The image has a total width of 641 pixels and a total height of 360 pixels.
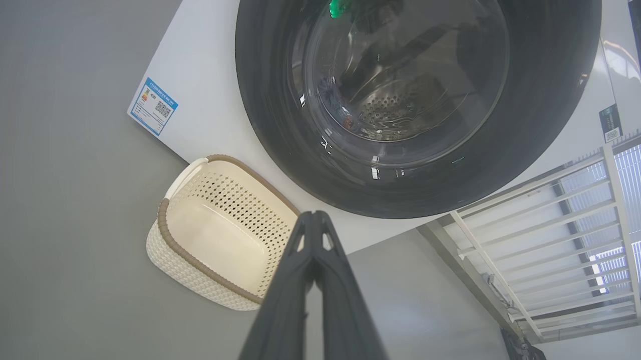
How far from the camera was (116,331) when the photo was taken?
0.322 meters

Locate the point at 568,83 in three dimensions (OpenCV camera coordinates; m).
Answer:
(0.293, -0.106, 0.277)

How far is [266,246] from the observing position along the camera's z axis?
564 mm

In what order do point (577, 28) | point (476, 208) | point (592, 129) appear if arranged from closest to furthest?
point (577, 28), point (592, 129), point (476, 208)

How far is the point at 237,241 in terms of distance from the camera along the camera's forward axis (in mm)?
536

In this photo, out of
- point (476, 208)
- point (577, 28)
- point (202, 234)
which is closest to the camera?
point (577, 28)

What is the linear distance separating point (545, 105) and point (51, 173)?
0.700m

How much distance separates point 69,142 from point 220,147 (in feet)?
0.783

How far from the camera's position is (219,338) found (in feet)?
1.365

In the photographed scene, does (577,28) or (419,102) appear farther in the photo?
(419,102)

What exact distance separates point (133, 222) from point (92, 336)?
0.168m

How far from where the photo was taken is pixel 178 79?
0.399 metres

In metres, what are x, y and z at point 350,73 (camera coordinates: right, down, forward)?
(0.045, -0.153, 0.376)

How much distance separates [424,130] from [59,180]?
0.578 metres

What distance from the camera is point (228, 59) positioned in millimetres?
367

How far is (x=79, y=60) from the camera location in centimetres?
44.9

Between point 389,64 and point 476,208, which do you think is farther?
point 476,208

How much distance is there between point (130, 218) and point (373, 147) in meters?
0.433

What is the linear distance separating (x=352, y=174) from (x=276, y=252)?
261mm

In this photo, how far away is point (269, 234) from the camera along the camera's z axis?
0.559m

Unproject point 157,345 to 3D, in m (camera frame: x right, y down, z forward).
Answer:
(-0.244, 0.258, 0.349)

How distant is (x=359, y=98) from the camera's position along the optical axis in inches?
15.56

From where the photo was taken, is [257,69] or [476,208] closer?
[257,69]
